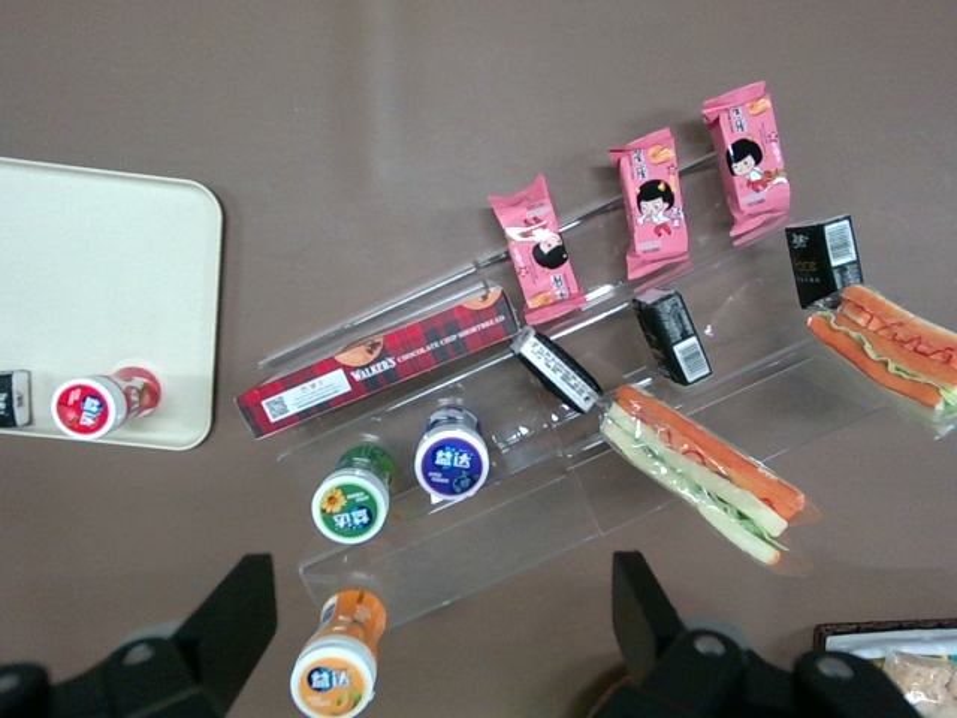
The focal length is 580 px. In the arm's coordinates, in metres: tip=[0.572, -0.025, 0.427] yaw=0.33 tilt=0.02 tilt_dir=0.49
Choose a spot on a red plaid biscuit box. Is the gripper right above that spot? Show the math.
Red plaid biscuit box: at (480, 322)
Where the gripper would land: (470, 361)
Gap right in the image ≈ 0.011 m
Gap up in the image ≈ 0.044 m
Image right, in the arm's axes = (cos(yaw), sin(yaw)) = (cos(0.33), sin(0.33)) = (0.946, 0.324)
Image up, in the arm's axes = (-sin(yaw), cos(yaw)) = (-0.324, 0.946)
Move = gap right · image right + gap up · image up = 0.011 · (0.946, 0.324) + 0.044 · (-0.324, 0.946) = (-0.004, 0.045) m
Goal = tip + move = (0.572, -0.025) + (-0.004, 0.045) = (0.568, 0.020) m
Length of the move = √((-0.004)² + 0.045²) = 0.045 m
Lined up (within 0.02 m)? 0.045 ≥ 0.02, so no
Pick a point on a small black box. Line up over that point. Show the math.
Small black box: at (666, 322)
Where the gripper would land: (470, 361)
Gap right in the image ≈ 0.152 m
Gap up in the image ≈ 0.043 m
Image right, in the arm's axes = (cos(yaw), sin(yaw)) = (cos(0.33), sin(0.33)) = (0.946, 0.324)
Image up, in the arm's axes = (-sin(yaw), cos(yaw)) = (-0.324, 0.946)
Move = gap right · image right + gap up · image up = 0.152 · (0.946, 0.324) + 0.043 · (-0.324, 0.946) = (0.130, 0.090) m
Goal = tip + move = (0.572, -0.025) + (0.130, 0.090) = (0.702, 0.065) m
Length of the move = √(0.130² + 0.090²) = 0.158 m
Lined up already (within 0.02 m)? 0.158 ≥ 0.02, so no
